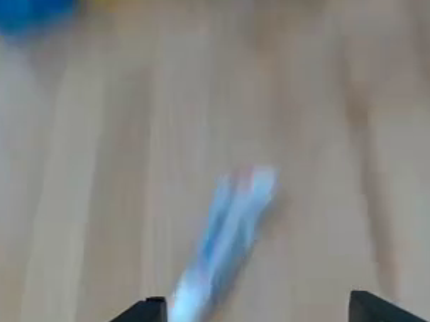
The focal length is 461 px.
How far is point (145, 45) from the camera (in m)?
0.396
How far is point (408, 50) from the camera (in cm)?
29.0
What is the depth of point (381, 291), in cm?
23.1
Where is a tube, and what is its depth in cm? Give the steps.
Location: (223, 246)
Edges: (199, 242), (243, 262)
Size in the image = √((243 − 199)² + (262 − 242)²) = 48 px
True size ≈ 2.9 cm
Distance from the camera = focal length × true size ÷ size in the image = 461 × 2.9 ÷ 48 = 27.9 cm
